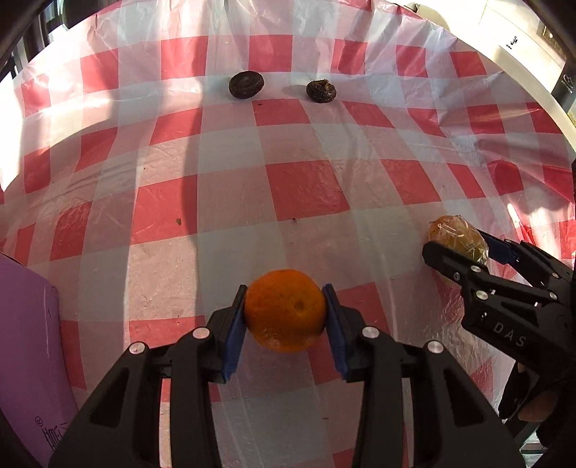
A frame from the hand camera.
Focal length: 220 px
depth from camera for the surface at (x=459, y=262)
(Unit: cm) 10.7 centimeters
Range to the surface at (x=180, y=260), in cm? 13.6 centimeters
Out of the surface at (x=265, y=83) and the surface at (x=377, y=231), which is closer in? the surface at (x=377, y=231)
